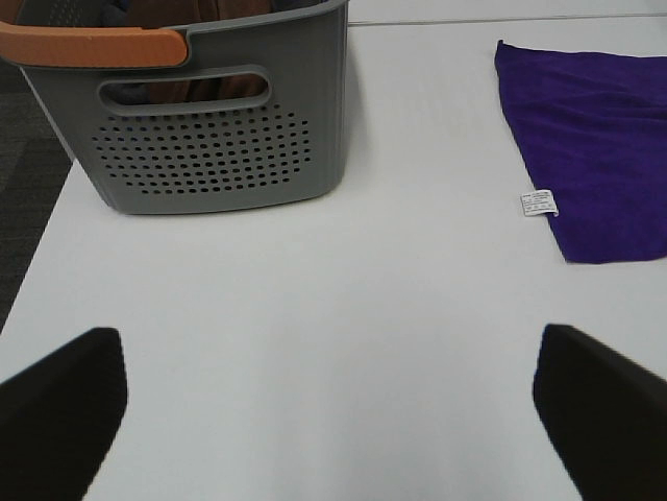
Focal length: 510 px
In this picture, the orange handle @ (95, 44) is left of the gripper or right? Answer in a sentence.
Relative to the gripper, the orange handle @ (95, 44) is on the left.

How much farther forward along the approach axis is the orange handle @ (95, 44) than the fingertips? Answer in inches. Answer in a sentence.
Depth-wise, along the approach, the orange handle @ (95, 44) lies in front of the fingers by 9.8 inches.

